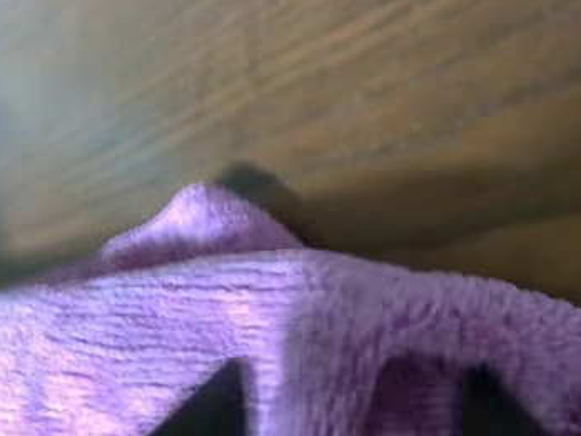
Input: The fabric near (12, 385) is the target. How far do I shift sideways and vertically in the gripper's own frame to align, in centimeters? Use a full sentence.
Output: It's 10.9 centimeters left and 5.4 centimeters down in the gripper's frame.
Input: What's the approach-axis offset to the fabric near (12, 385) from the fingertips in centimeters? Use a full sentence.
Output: In the pointing direction, the distance still to close between the jaws and the fabric near (12, 385) is 6.0 centimeters.
